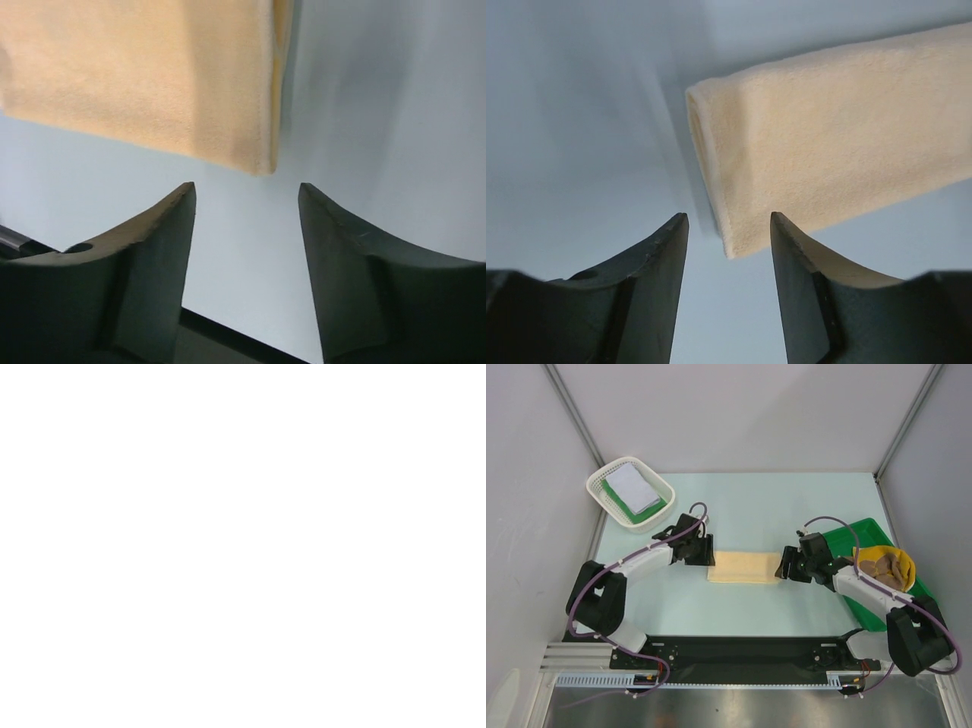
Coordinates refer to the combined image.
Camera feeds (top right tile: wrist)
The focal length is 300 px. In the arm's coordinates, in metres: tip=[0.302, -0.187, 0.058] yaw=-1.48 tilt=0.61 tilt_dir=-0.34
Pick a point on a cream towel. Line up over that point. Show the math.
Cream towel: pixel (828, 129)
Where the gripper would land: (713, 195)
Gap right in the picture: about 0.074 m
Gap up in the picture: about 0.034 m
Picture right, in the arm's axes = (cos(yaw), sin(yaw)) = (cos(-1.48), sin(-1.48)) = (0.091, -0.996)
Picture up, in the arm's axes = (-sin(yaw), cos(yaw)) = (0.996, 0.091)
Move = gap right * picture right + gap up * picture up = 0.074 * (0.091, -0.996) + 0.034 * (0.996, 0.091) = (0.041, -0.071) m
New position = tip + move = (0.302, -0.187) + (0.041, -0.071) = (0.343, -0.258) m
Distance to move = sqrt(0.041^2 + (-0.071)^2) = 0.082 m
Lined up already (within 0.02 m)? 0.082 >= 0.02, so no
